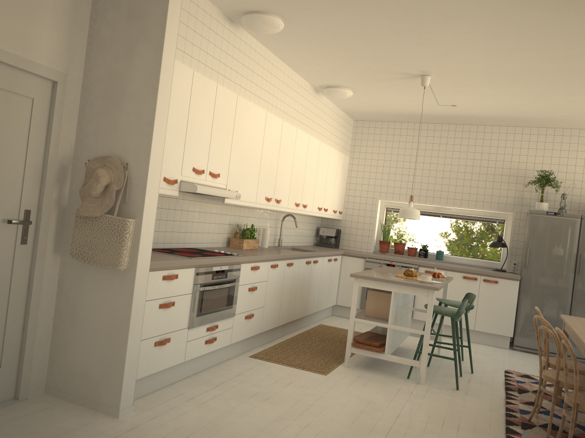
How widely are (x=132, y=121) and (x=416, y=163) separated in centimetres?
507

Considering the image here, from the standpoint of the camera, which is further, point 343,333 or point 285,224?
point 285,224

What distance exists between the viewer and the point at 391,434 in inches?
128

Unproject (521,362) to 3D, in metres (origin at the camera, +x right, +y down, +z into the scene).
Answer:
(2.58, 1.66, 5.70)

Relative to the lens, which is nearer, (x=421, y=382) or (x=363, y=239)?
(x=421, y=382)

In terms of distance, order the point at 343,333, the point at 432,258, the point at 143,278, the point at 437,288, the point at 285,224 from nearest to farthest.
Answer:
the point at 143,278, the point at 437,288, the point at 343,333, the point at 285,224, the point at 432,258

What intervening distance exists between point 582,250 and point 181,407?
16.6 feet

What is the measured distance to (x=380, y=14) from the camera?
12.4 ft

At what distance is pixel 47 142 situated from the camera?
3.10 meters

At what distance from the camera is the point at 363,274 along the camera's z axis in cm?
472

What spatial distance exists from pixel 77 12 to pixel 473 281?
534 cm

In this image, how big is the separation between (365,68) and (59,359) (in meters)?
3.78

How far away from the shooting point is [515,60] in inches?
173

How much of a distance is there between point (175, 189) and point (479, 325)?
175 inches

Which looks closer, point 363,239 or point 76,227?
point 76,227

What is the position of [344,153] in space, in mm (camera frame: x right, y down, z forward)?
(774, -913, 7499)

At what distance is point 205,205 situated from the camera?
4.77 metres

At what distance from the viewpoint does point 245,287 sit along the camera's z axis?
4491mm

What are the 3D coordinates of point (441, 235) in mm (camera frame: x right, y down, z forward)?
(2160, 289, 7324)

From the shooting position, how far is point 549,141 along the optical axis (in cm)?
669

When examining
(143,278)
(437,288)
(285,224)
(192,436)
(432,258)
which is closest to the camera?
(192,436)

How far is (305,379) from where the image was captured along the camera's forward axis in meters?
4.17

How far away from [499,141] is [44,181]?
5851 mm
